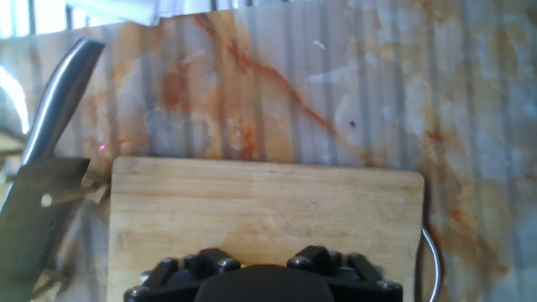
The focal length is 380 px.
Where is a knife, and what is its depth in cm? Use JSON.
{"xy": [32, 222], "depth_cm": 36.0}
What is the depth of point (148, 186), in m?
0.404
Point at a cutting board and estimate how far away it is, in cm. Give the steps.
Pixel: (254, 209)
Edge pixels: (109, 229), (419, 239)
Size in pixels = √((419 − 109)² + (239 − 229)²) = 310 px
Actual size ≈ 33.2 cm
Depth = focal length × actual size ÷ size in pixels = 380 × 33.2 ÷ 310 = 40.7 cm
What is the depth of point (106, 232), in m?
0.419
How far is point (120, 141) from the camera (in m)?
0.419
